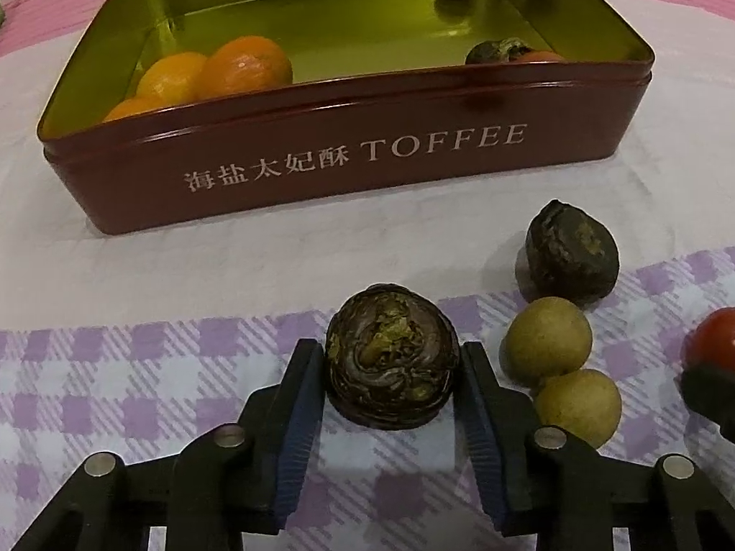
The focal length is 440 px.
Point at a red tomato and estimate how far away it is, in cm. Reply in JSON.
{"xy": [731, 339], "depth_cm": 10.8}
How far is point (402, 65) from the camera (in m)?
0.210
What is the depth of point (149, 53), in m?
0.221
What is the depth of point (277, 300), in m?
0.139
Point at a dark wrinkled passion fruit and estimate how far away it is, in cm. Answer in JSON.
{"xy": [391, 346], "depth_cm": 10.7}
